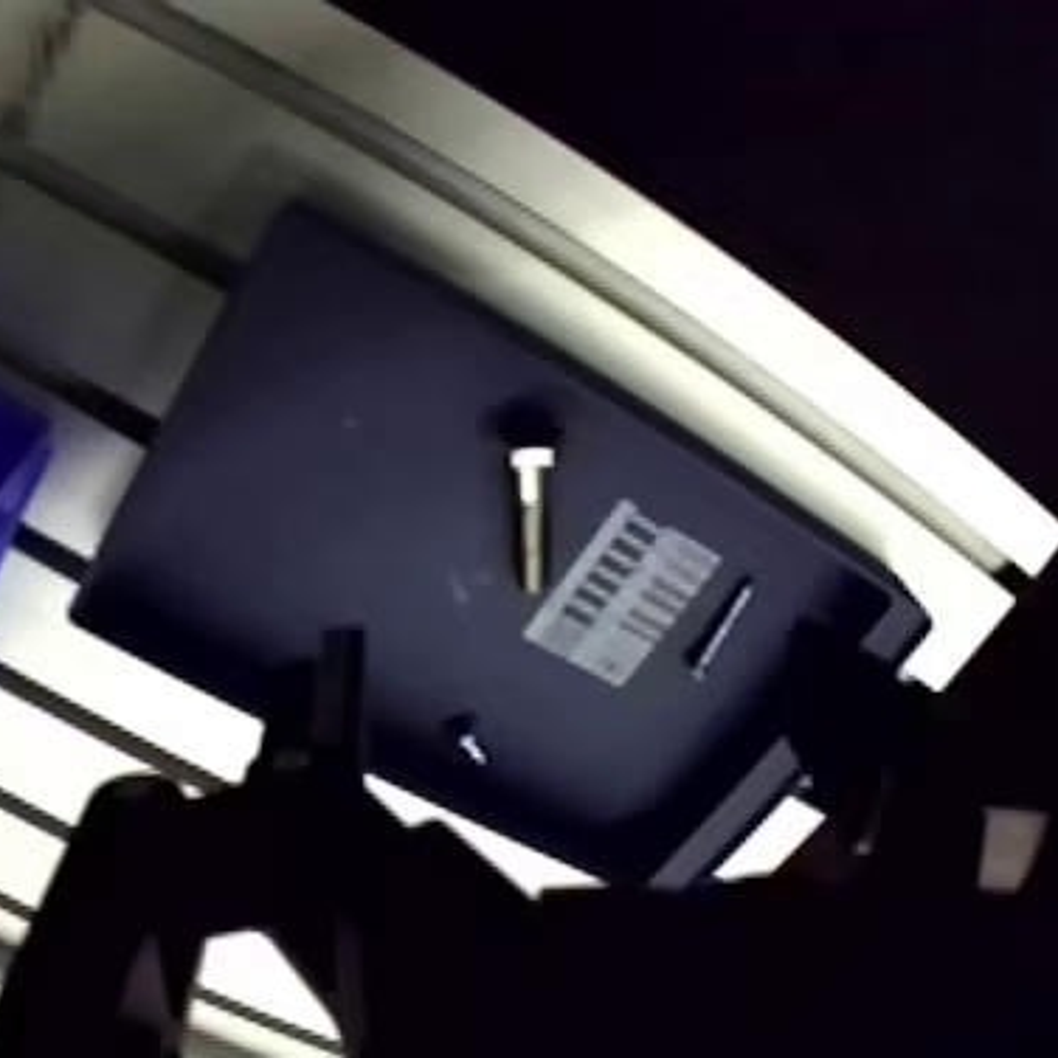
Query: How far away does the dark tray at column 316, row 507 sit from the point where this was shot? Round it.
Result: 12 inches
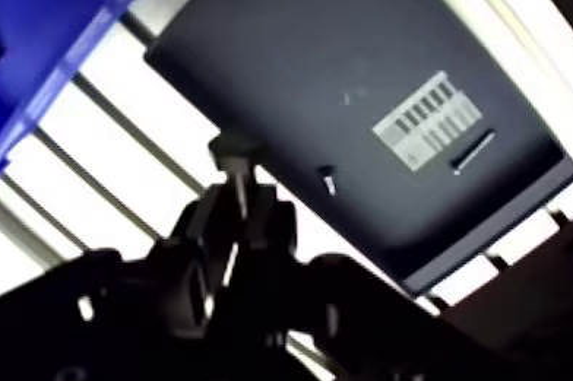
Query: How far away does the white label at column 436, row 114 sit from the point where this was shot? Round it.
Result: 12 inches
